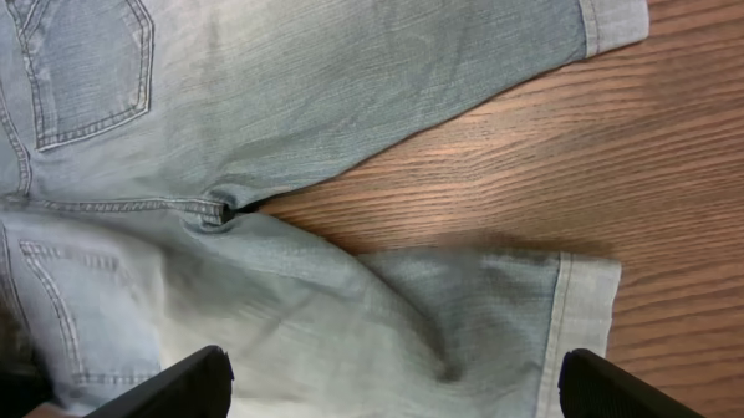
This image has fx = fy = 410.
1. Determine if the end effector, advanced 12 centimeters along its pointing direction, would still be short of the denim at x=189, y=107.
yes
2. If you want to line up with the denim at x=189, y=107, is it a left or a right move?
left
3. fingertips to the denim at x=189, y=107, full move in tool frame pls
15.6 centimeters to the left, 2.4 centimeters up, 23.7 centimeters forward
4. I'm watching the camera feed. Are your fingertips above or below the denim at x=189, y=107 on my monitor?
below
